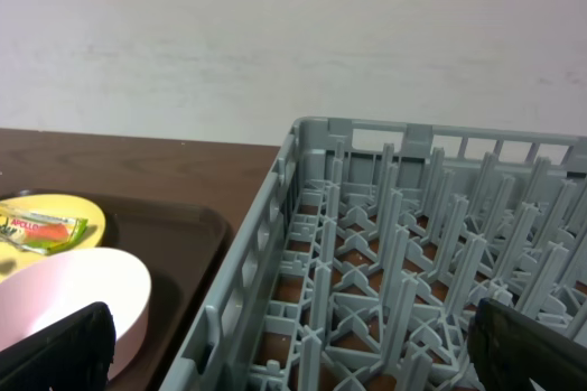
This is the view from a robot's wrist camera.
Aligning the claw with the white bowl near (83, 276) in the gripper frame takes 0.167 m to the left and 0.109 m down.
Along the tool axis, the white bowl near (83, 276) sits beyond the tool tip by 0.171 m.
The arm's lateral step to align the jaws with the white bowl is 0.167 m to the left.
